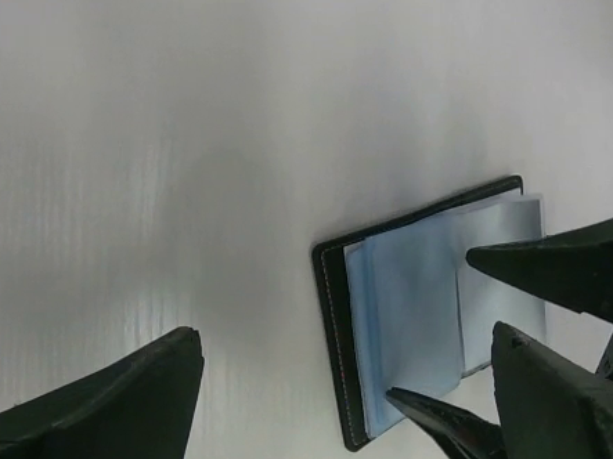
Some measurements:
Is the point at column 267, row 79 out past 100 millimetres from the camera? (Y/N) Y
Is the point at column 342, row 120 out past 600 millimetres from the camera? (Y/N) N
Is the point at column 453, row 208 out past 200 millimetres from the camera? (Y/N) Y
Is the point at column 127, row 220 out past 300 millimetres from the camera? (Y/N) N
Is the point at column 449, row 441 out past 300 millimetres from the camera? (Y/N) N
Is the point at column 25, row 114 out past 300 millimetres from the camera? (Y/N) N
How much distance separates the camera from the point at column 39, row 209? around 168 millimetres
